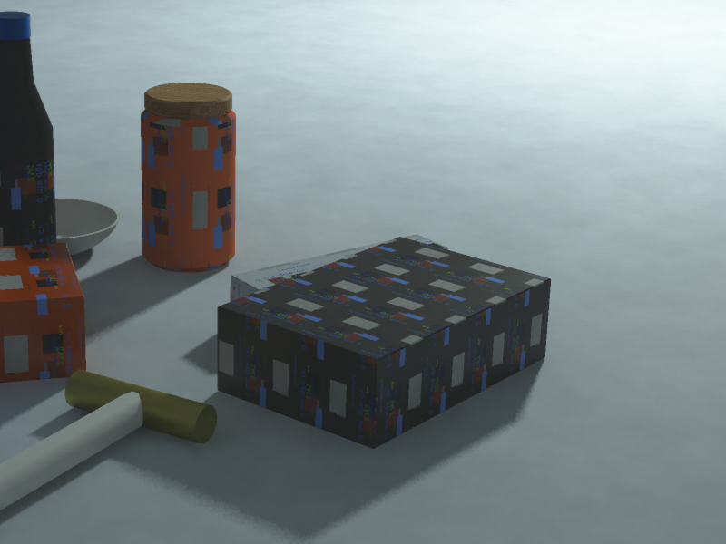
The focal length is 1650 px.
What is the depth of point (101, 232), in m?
1.44
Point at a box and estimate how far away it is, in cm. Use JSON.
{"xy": [382, 338], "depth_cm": 112.8}
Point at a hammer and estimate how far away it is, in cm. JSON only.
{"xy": [102, 429], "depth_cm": 108.5}
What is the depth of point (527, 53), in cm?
231.9
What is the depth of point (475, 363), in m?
1.19
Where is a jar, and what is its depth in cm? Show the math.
Pixel: (188, 177)
Edge pixels: (188, 82), (188, 272)
Apparent span = 272 - 82 = 190 px
True span ≈ 16.5 cm
Depth = focal length × true span / apparent span = 1650 × 16.5 / 190 = 143.3 cm
